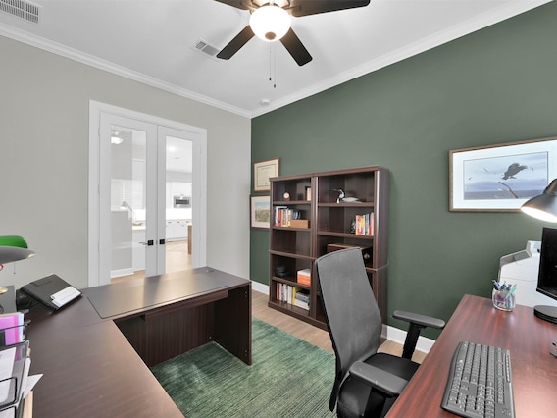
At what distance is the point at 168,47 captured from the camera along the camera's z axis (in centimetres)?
252

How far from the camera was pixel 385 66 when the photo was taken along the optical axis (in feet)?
9.02

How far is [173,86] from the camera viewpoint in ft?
10.7

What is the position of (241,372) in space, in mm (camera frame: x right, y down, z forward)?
(-305, 1334, 2085)

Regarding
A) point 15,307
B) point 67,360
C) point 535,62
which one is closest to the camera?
point 67,360

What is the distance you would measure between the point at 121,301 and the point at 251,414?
3.69 ft

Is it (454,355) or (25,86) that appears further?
(25,86)

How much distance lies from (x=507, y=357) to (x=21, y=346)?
1.77 m

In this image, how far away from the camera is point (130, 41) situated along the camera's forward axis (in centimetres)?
242

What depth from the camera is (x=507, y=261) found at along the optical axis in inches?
71.9

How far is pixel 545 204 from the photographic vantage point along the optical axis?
1.38 meters

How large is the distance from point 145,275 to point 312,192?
2265 mm

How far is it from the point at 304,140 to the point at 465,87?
1.78m

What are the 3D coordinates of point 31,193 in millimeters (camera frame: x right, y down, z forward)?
(-2340, -144, 2353)

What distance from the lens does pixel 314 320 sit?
9.69 ft

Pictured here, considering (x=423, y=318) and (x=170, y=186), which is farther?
(x=170, y=186)

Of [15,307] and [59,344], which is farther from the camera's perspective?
[15,307]

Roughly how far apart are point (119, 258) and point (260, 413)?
2.25 metres

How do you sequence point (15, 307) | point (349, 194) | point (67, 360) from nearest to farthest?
point (67, 360), point (15, 307), point (349, 194)

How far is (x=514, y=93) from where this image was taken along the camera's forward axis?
81.5 inches

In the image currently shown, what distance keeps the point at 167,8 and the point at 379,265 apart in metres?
2.92

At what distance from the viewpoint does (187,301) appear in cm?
171

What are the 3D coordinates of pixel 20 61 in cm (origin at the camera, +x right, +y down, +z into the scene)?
(-238, -136, 228)
